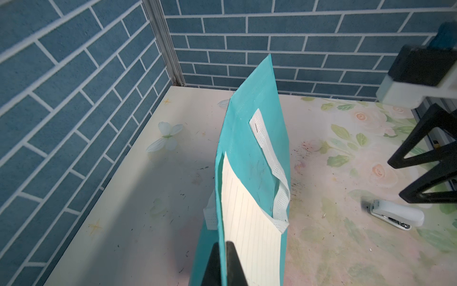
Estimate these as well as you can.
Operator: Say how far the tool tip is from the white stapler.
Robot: Distance is 357 mm.
